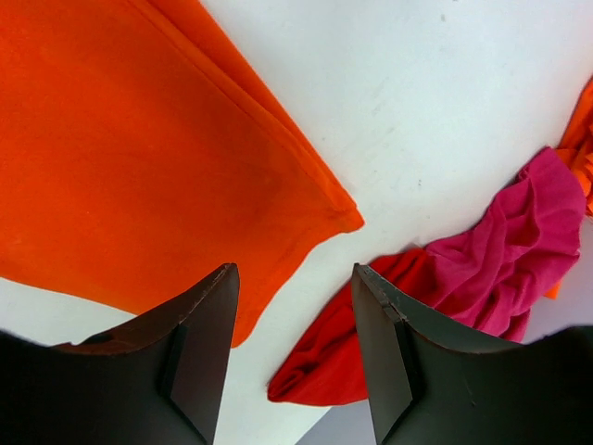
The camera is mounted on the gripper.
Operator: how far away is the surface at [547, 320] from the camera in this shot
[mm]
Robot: Around 406 mm.
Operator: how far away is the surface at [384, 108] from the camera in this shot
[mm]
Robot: Around 239 mm.
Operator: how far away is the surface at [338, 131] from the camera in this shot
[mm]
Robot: Around 232 mm.
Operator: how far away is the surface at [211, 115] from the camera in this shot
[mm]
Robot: Around 183 mm.
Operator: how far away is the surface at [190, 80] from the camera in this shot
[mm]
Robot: Around 170 mm.
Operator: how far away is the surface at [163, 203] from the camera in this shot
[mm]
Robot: Around 196 mm.
